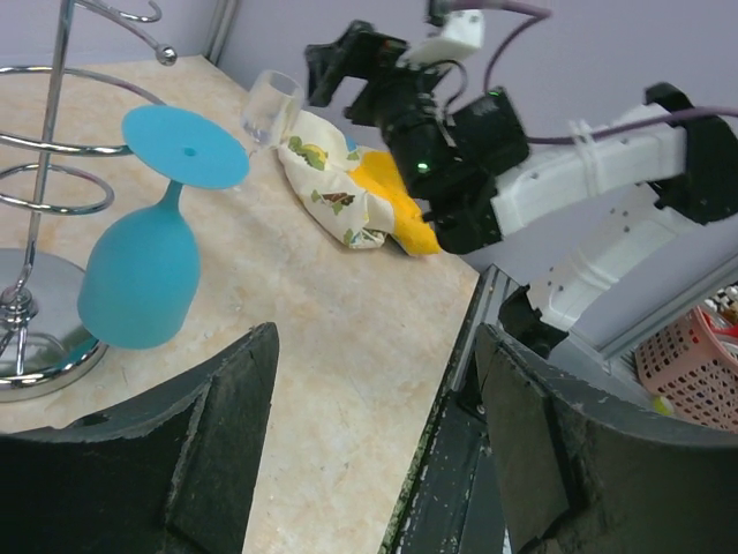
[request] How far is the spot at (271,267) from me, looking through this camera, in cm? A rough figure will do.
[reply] 59
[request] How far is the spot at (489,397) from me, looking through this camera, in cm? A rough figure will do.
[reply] 13
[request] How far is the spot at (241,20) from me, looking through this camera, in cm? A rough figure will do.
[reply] 88
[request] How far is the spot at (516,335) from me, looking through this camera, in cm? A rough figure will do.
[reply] 59
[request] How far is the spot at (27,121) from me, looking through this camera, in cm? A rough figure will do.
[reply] 54
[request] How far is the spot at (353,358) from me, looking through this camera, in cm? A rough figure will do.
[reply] 56
